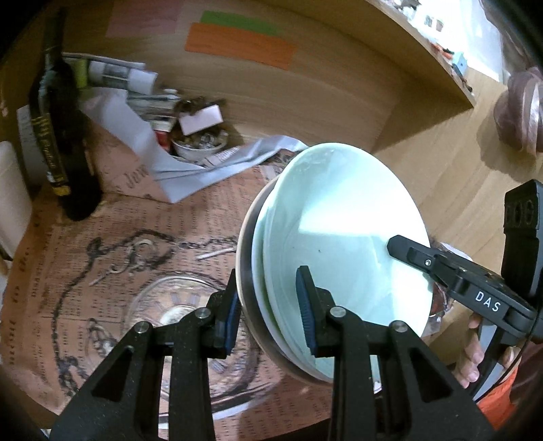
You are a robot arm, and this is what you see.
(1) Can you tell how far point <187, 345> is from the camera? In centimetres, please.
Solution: Depth: 5.7 centimetres.
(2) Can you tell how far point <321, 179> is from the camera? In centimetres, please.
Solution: Depth: 14.1 centimetres.
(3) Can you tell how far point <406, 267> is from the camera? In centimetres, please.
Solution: Depth: 14.4 centimetres.
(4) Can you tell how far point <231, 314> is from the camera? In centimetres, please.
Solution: Depth: 8.0 centimetres.
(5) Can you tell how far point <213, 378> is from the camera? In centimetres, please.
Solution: Depth: 13.6 centimetres.
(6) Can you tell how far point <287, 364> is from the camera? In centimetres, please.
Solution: Depth: 8.6 centimetres.
